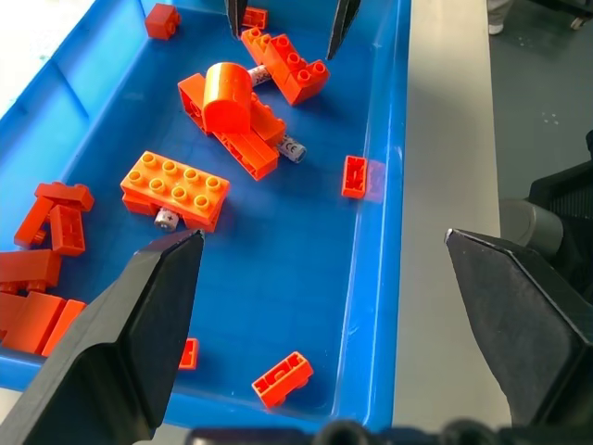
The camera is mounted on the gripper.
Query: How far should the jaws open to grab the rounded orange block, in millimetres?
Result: 27
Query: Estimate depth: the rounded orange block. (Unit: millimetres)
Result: 211
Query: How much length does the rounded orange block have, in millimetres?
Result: 41
